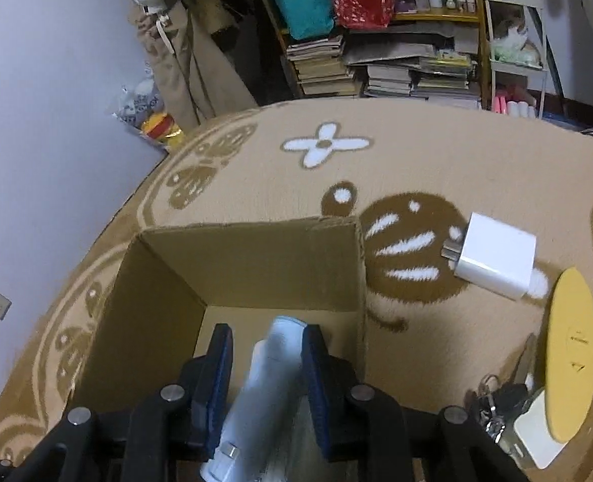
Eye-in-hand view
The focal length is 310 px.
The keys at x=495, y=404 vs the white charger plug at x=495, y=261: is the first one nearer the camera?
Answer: Yes.
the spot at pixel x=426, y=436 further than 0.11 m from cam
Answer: No.
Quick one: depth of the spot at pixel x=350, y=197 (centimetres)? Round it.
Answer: The spot at pixel x=350, y=197 sits about 30 cm away.
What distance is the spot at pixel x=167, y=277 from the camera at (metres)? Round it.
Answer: The camera is 0.21 m from the spot at pixel x=167, y=277.
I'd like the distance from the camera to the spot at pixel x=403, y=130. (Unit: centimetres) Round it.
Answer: It's roughly 35 cm from the lens.
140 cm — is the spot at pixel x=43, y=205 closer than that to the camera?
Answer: Yes.
